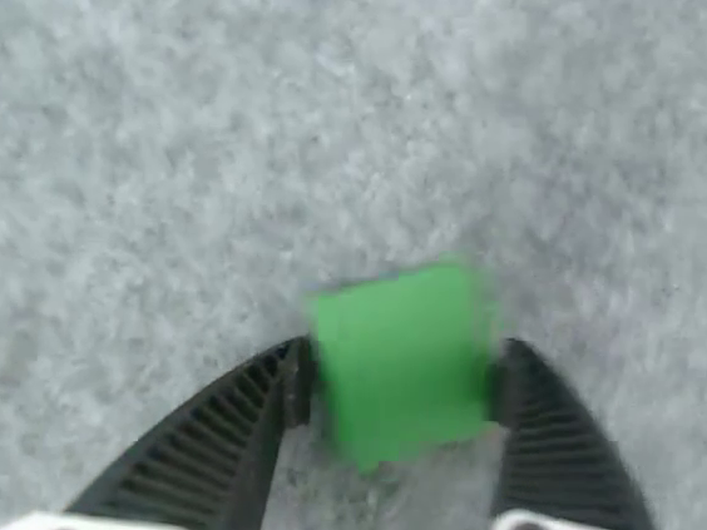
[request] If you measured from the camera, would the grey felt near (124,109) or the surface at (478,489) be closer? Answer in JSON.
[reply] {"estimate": "grey felt near (124,109)"}
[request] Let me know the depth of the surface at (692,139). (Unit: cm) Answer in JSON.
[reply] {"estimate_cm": 12.5}
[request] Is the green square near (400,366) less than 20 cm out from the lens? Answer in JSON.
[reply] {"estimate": true}
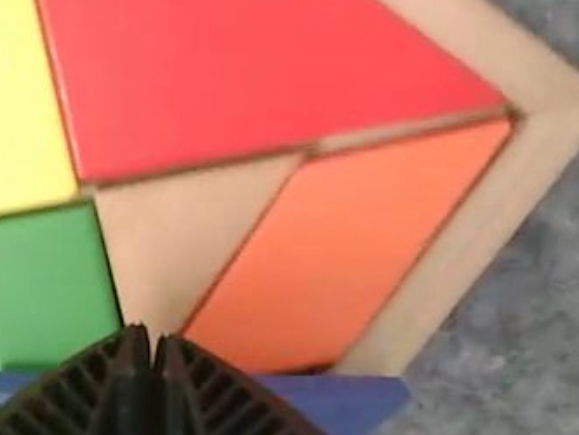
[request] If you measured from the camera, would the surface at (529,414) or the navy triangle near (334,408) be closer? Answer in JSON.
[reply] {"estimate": "navy triangle near (334,408)"}
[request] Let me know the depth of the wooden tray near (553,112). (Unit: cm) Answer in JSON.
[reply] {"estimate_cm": 13.3}
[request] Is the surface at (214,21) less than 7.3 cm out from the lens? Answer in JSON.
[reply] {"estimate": false}
